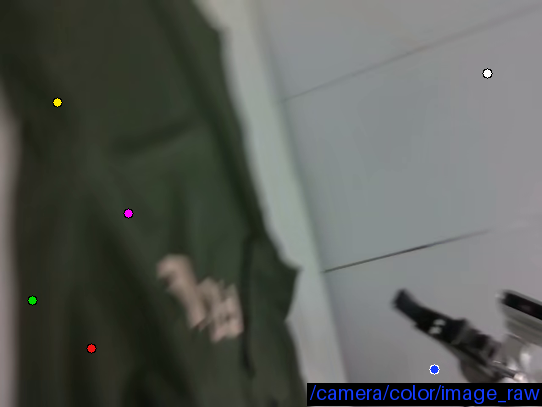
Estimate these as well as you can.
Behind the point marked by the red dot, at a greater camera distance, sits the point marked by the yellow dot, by 2.1 inches.
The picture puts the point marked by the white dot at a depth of 37.4 inches.
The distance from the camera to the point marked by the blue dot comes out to 34.0 inches.
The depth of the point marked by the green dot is 9.3 inches.
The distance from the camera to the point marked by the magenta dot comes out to 13.6 inches.
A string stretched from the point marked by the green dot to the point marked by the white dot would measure 36.3 inches.
